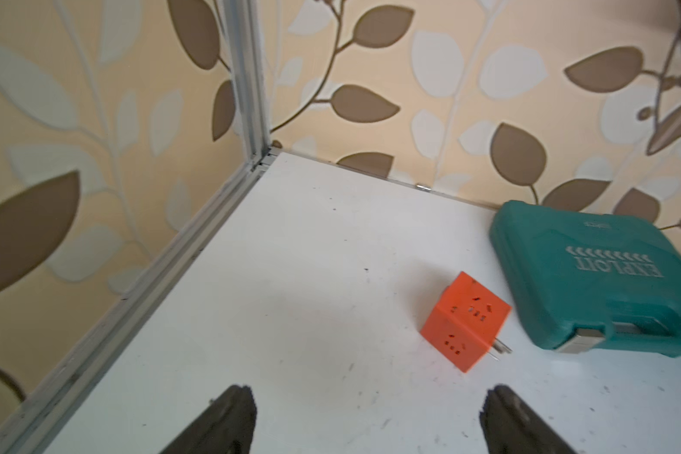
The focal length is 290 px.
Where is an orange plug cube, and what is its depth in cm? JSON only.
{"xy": [465, 320], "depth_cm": 27.1}
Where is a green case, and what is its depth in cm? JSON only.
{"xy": [615, 282], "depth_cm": 34.5}
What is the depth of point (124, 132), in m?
0.280
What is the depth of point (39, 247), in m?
0.236
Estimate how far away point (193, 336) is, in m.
0.282
